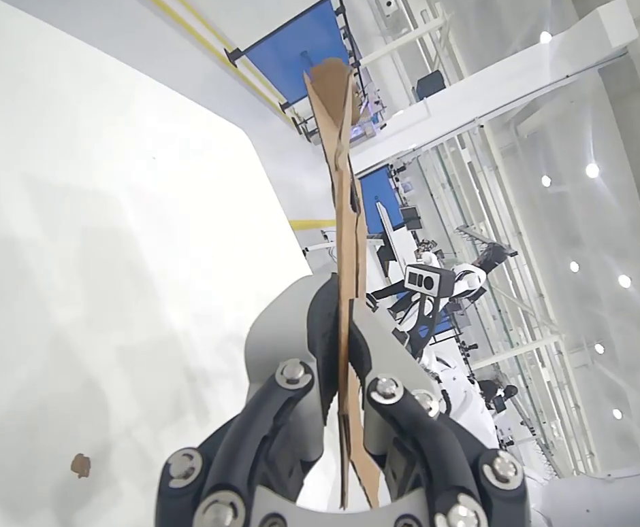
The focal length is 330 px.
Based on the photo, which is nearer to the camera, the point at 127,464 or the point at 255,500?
the point at 255,500

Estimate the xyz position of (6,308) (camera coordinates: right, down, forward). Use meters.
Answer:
(-0.175, 0.024, 0.180)

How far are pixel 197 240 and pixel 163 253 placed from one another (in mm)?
68

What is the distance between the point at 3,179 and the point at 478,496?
11.77 inches

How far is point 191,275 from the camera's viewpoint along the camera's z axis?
0.350 metres

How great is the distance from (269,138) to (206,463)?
3522 mm

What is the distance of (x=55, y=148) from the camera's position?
26.3 centimetres

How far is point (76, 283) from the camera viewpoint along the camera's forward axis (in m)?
0.228

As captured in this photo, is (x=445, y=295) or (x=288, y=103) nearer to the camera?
(x=445, y=295)

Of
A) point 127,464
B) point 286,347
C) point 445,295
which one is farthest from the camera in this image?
point 445,295

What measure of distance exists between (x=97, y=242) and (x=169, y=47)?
7.750 feet

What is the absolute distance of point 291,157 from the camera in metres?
3.807

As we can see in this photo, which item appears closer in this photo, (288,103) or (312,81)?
(312,81)

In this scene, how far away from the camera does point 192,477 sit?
0.219 feet

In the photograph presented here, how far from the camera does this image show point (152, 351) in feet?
0.850

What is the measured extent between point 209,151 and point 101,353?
37.9 cm

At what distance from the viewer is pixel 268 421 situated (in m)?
0.076

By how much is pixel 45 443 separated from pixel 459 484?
21.1 cm

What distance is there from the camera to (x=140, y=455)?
207mm

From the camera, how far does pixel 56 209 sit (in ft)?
0.789

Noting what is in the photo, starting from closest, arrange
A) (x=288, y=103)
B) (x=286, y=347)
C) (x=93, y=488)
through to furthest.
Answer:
(x=286, y=347), (x=93, y=488), (x=288, y=103)

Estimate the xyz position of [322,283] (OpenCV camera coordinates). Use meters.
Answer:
(0.001, 0.008, 0.125)

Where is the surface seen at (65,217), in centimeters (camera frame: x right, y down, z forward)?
(-18.4, -3.3, 24.4)
